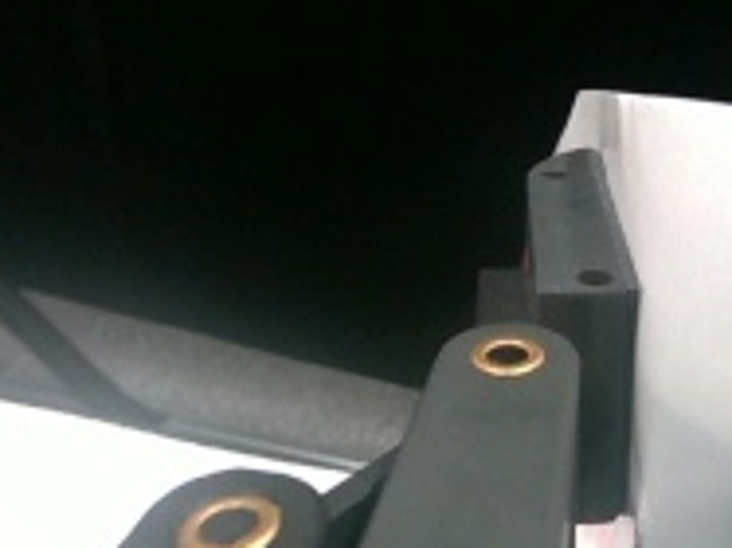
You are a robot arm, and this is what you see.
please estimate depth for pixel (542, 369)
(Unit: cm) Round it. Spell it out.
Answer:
Seven centimetres.
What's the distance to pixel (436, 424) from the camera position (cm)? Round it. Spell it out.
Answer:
Seven centimetres.
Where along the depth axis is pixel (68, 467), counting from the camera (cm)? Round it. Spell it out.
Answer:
Forty-five centimetres.
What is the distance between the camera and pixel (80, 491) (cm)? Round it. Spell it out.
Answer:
Forty-four centimetres.
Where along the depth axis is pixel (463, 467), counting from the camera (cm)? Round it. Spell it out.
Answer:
Six centimetres.
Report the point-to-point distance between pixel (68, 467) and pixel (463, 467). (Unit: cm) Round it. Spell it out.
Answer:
Forty-three centimetres.
